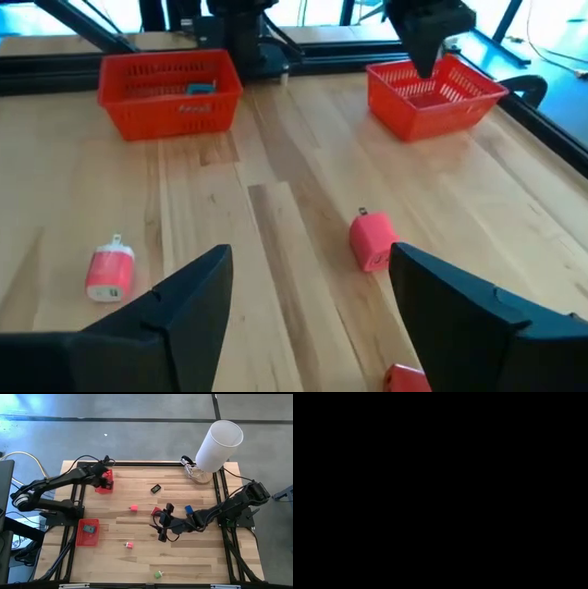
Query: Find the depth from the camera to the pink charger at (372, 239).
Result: 29.8 cm
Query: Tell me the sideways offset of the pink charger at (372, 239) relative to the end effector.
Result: Right 6.3 cm
